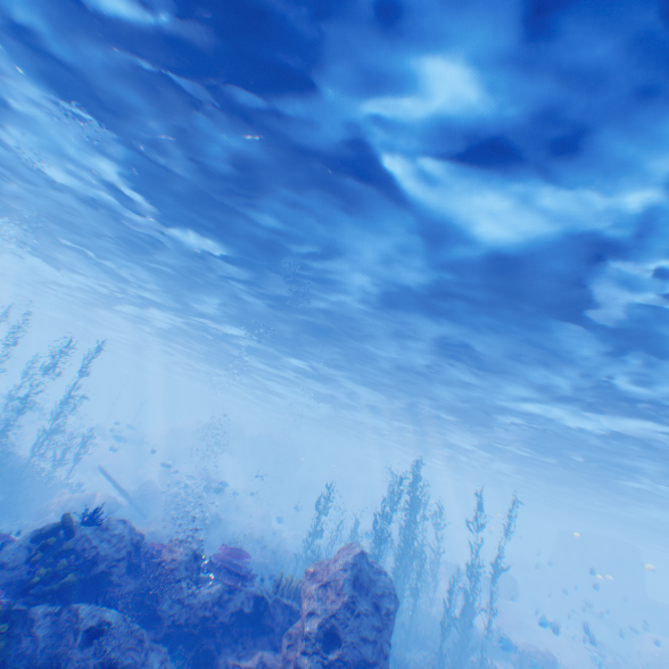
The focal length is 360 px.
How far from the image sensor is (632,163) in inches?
267

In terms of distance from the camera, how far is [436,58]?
6347 mm

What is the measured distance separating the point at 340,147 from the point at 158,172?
660cm

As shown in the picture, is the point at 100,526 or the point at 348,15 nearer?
the point at 348,15

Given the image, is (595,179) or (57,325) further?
(57,325)

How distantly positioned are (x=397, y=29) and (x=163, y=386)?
272ft

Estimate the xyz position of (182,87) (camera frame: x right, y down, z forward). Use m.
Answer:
(-3.51, -5.70, 8.55)

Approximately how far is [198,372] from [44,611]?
4062 cm

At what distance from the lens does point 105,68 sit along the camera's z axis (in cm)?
883

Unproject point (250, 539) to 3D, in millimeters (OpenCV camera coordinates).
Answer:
(-5003, 12275, 21264)

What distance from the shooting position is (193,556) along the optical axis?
28.9 feet

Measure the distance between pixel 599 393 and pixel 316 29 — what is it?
1584 cm

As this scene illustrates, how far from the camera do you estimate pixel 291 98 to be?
789cm

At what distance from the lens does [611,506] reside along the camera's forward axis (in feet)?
109

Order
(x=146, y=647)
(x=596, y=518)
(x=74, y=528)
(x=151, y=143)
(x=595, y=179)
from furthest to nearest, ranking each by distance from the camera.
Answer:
(x=596, y=518)
(x=151, y=143)
(x=74, y=528)
(x=595, y=179)
(x=146, y=647)

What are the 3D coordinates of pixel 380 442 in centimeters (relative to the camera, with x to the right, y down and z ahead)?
(574, 1353, 4526)

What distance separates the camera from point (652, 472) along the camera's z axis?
21245 millimetres

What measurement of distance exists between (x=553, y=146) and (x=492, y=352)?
363 inches

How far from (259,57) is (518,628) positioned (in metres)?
36.0

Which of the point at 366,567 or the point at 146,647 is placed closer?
the point at 146,647

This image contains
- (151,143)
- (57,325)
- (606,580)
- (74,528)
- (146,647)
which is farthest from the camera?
(57,325)

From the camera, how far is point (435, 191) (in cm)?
877

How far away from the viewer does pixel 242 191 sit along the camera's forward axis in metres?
11.1
